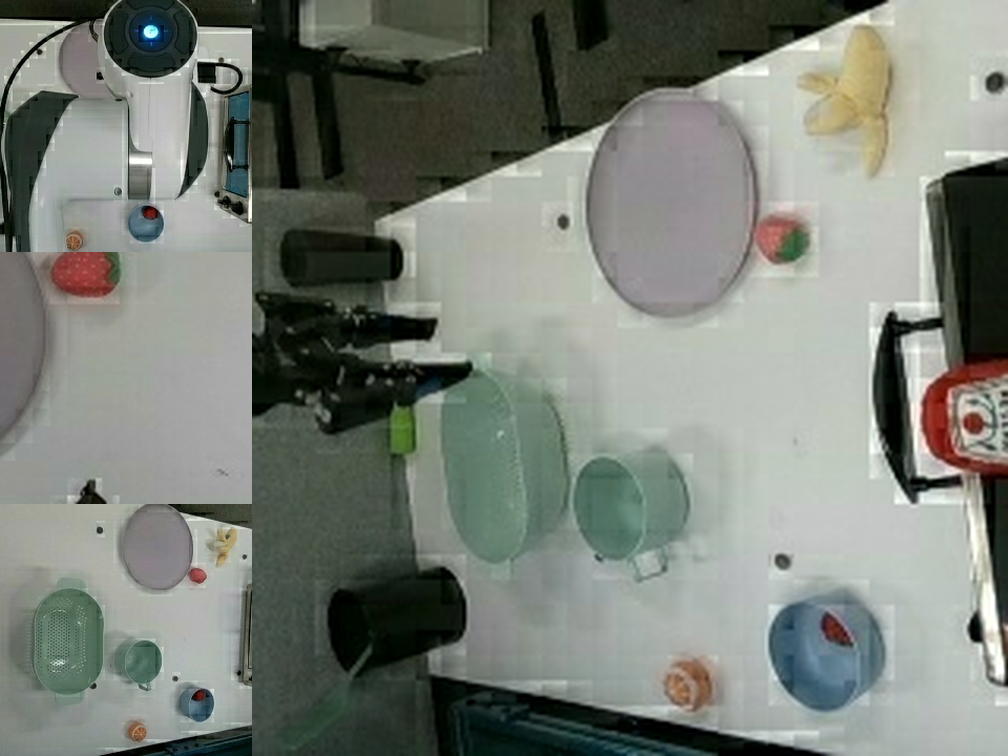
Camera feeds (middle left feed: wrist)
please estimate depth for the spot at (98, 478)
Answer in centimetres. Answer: I'd say 51 cm.
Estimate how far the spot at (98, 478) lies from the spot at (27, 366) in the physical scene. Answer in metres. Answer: About 0.10 m.
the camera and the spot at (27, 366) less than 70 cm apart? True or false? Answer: True
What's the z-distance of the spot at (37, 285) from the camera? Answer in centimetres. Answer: Around 52 cm.
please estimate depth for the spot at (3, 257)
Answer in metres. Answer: Roughly 0.51 m from the viewpoint.
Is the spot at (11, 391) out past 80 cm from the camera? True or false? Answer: False
